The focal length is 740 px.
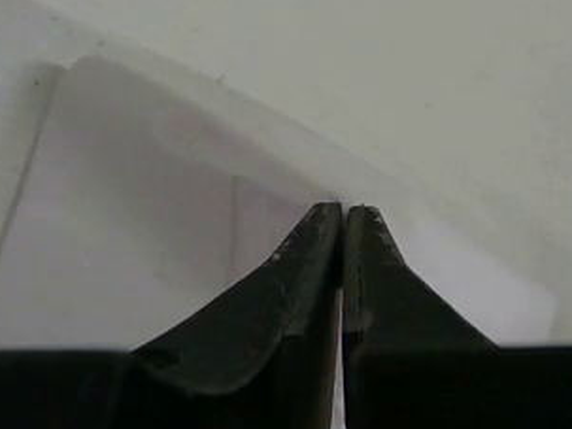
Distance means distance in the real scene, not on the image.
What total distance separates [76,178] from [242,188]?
7.5 cm

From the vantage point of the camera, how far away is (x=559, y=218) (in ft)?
1.723

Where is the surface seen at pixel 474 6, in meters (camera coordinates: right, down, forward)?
(0.121, -0.133, 0.453)

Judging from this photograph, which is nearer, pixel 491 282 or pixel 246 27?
pixel 246 27

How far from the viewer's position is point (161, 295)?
0.283 m

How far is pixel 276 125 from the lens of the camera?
1.072 feet

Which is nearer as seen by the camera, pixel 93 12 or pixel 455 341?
pixel 455 341

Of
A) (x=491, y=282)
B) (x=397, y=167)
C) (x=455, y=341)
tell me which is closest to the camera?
(x=455, y=341)

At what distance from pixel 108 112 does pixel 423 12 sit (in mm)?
217

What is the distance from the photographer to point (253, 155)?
12.48 inches

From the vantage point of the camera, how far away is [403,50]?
395 mm

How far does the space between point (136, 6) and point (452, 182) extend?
0.220m

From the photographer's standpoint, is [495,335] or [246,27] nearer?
[246,27]

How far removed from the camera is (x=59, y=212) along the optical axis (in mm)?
255

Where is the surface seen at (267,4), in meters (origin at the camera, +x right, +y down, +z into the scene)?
(-0.008, -0.093, 0.324)

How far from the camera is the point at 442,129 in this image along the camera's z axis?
1.377 feet

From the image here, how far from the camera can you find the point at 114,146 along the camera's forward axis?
0.270 metres

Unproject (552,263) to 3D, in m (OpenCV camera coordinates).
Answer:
(0.189, 0.035, 0.511)

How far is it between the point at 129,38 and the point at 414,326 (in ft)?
0.713

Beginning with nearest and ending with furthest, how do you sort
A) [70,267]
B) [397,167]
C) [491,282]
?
1. [70,267]
2. [397,167]
3. [491,282]

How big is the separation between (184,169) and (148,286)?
0.046 meters

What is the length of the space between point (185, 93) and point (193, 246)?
0.060m

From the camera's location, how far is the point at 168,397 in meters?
0.043
